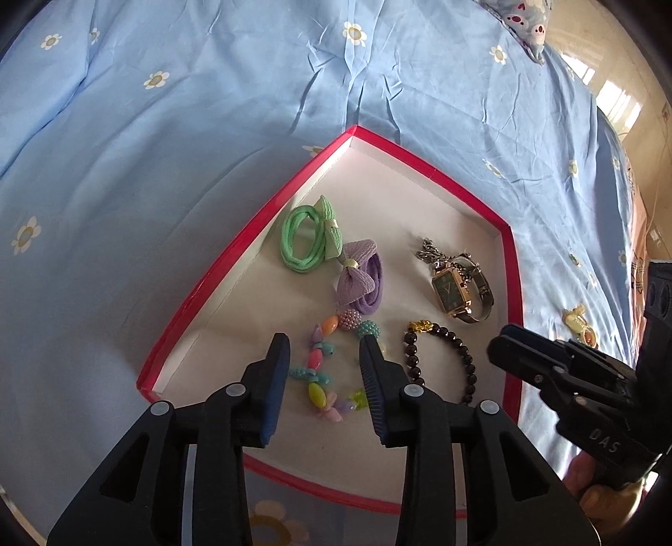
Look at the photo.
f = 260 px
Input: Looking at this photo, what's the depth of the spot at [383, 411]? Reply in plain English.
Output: Estimated at 3 inches.
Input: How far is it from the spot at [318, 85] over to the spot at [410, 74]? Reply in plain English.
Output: Estimated: 7 inches.
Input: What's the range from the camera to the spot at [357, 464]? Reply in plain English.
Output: 4 inches from the camera.
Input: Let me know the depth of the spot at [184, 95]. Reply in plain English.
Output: The depth is 10 inches.
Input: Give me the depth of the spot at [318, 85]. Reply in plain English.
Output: The camera is 12 inches from the spot at [318, 85].
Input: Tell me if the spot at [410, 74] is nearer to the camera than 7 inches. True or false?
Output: False
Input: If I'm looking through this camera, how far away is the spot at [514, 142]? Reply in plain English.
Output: About 14 inches from the camera.
